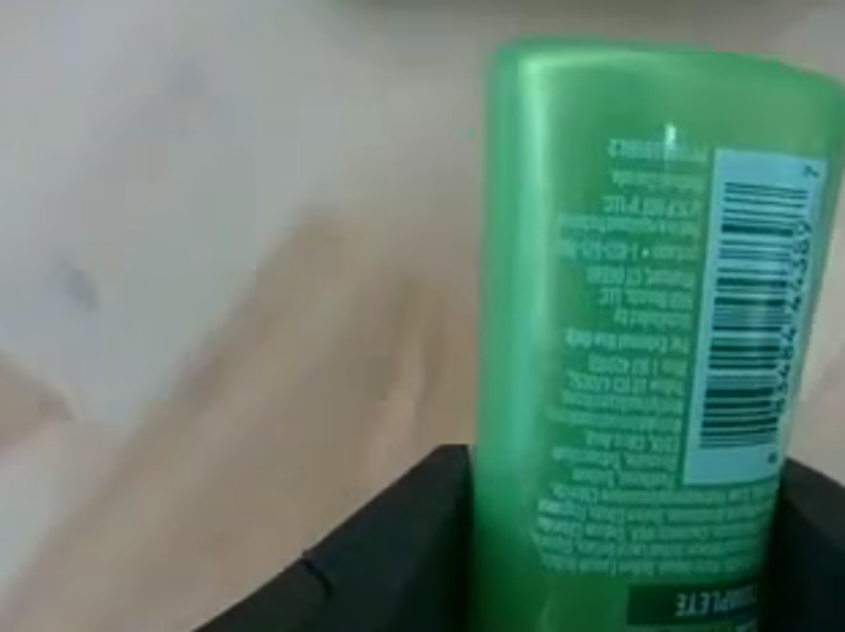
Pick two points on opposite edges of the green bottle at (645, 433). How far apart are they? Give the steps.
Real size: about 3.0 cm
Edge pixels: (479, 424), (784, 441)
Size in the image = sqrt((784 - 479)^2 + (441 - 424)^2) = 305 px
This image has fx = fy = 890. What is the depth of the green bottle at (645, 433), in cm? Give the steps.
Depth = focal length * real size / size in the image = 890 * 3.0 / 305 = 8.8 cm
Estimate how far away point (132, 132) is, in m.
0.139
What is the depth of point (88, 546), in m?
0.138
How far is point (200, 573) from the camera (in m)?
0.140
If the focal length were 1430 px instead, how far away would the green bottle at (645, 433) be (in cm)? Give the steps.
Depth = focal length * real size / size in the image = 1430 * 3.0 / 305 = 14.1 cm
